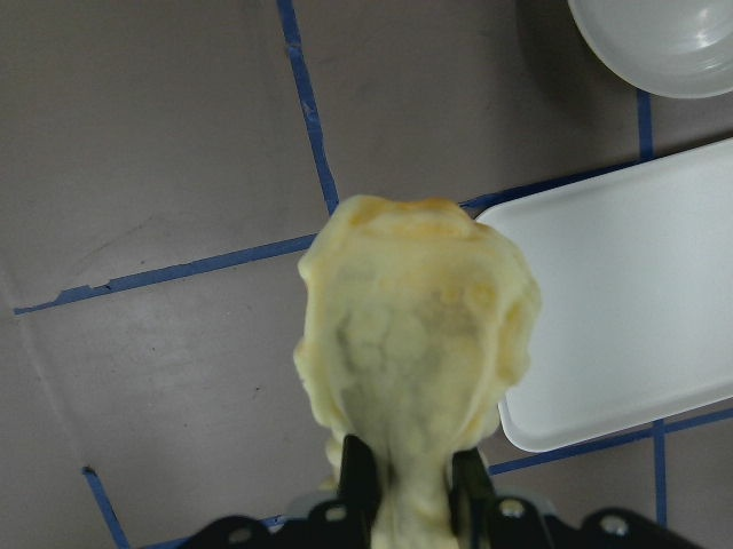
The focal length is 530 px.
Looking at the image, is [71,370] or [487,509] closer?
[487,509]

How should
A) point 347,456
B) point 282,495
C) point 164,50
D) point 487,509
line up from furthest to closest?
1. point 282,495
2. point 164,50
3. point 347,456
4. point 487,509

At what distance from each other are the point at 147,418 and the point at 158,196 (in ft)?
0.590

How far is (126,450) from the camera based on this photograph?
1.420 feet

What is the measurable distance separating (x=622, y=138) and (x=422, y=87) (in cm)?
15.4

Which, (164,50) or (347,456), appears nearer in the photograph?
(347,456)

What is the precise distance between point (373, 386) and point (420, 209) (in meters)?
0.056

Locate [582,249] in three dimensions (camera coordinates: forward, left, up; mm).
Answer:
(412, -165, 19)

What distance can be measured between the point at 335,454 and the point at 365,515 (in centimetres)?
6.5

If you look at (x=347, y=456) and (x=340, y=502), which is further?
(x=347, y=456)

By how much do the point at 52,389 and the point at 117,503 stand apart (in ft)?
0.377

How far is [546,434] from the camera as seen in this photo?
18.04 inches

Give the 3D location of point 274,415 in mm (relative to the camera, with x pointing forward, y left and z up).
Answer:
(434, 77, -115)

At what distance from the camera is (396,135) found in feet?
1.237

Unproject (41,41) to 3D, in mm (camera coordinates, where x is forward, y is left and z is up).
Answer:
(341, 211, 150)

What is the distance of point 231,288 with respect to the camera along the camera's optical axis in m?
0.400

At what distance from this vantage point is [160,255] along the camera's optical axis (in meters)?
0.388

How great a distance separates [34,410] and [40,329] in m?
0.070

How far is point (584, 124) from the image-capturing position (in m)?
0.386

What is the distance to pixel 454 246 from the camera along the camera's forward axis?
0.161 meters

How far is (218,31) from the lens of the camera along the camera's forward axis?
0.348 m

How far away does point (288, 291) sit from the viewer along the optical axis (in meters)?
0.404

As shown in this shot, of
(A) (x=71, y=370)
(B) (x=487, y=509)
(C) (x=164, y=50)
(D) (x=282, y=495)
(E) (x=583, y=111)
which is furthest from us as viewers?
(D) (x=282, y=495)
